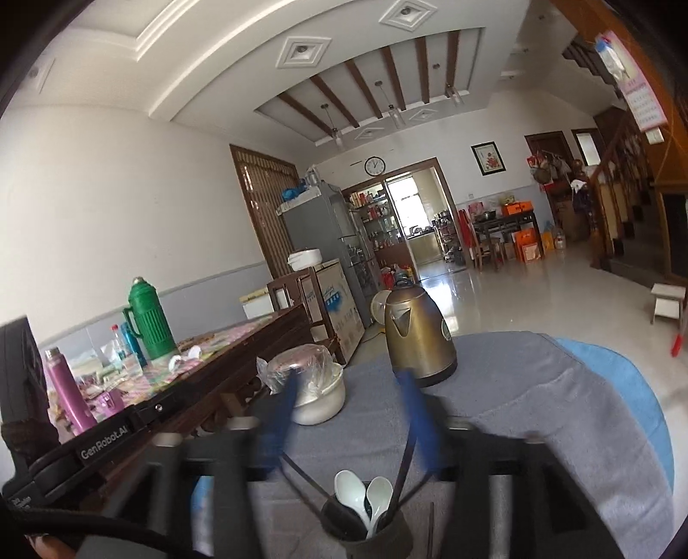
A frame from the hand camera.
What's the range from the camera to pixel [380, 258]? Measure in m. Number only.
4.63
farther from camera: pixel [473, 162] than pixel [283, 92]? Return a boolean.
true
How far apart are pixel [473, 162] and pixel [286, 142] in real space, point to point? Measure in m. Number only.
3.07
